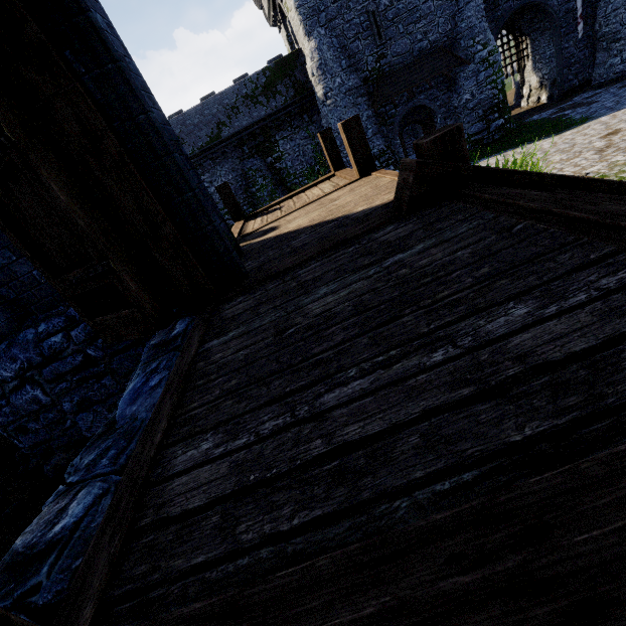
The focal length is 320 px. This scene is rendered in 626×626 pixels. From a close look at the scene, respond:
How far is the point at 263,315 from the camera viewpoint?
266 cm

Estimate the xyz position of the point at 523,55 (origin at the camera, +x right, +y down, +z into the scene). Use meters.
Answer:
(17.07, -20.81, 26.15)

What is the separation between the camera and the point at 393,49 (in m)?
20.0

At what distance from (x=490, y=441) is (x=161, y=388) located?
222 centimetres

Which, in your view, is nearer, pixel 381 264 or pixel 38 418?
pixel 381 264

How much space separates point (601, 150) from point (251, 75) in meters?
20.5

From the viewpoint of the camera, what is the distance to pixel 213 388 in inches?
80.3

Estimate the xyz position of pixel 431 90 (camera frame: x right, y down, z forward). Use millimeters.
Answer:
(7761, -14627, 21148)

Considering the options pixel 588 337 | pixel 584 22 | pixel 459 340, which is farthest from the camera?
pixel 584 22

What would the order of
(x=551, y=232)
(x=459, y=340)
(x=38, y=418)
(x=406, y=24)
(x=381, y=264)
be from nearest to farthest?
(x=459, y=340) → (x=551, y=232) → (x=381, y=264) → (x=38, y=418) → (x=406, y=24)

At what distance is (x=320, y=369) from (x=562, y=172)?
15096mm

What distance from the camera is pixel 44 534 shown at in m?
1.56

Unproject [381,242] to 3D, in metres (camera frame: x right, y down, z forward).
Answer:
(0.62, -0.63, 2.88)

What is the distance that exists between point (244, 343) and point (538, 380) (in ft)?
5.92

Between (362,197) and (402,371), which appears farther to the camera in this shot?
(362,197)

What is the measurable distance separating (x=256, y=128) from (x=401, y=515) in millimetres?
26754

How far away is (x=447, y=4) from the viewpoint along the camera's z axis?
19279 millimetres

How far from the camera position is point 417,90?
69.1ft

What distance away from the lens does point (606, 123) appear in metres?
14.5

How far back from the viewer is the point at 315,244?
371 centimetres

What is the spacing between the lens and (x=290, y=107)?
23.0 metres

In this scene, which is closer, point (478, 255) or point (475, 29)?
point (478, 255)

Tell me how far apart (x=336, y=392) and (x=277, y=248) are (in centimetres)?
310
